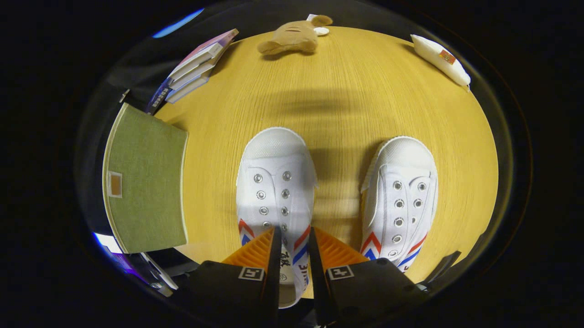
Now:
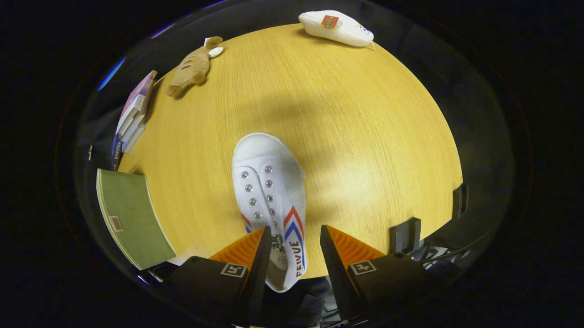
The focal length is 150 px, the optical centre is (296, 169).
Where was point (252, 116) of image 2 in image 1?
[390, 114]
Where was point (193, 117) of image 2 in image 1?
[300, 85]
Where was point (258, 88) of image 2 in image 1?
[394, 87]
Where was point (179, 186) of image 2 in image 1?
hidden
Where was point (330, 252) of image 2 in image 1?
on the gripper
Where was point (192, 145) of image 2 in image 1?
[293, 117]
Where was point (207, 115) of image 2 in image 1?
[325, 88]
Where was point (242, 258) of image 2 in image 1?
on the gripper
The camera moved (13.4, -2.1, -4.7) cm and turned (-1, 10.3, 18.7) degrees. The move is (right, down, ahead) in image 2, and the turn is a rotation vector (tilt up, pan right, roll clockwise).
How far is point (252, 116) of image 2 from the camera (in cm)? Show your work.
Same point in image 1: (390, 114)
Lens distortion: too large to triangulate
Depth ≈ 22.2 cm
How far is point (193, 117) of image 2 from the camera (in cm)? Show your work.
Same point in image 1: (300, 85)
Lens distortion: too large to triangulate
Depth ≈ 23.8 cm
